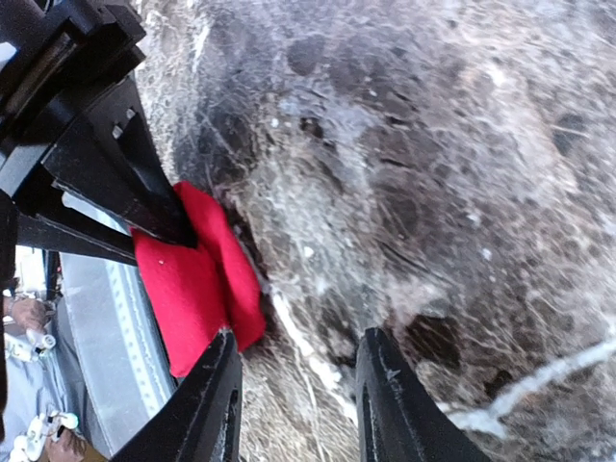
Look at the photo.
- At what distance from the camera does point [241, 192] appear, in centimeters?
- 12.8 cm
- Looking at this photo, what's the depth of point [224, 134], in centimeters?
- 13.4 cm
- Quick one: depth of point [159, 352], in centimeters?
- 19.9 cm
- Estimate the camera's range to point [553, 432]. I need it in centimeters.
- 5.4 cm
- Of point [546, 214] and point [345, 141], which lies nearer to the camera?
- point [546, 214]
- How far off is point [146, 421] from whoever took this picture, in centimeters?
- 23.8 cm
